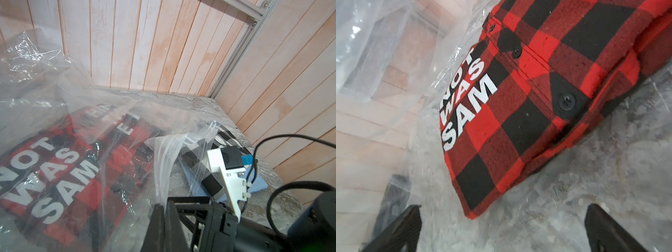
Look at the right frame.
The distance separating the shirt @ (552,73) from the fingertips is 106 millimeters.
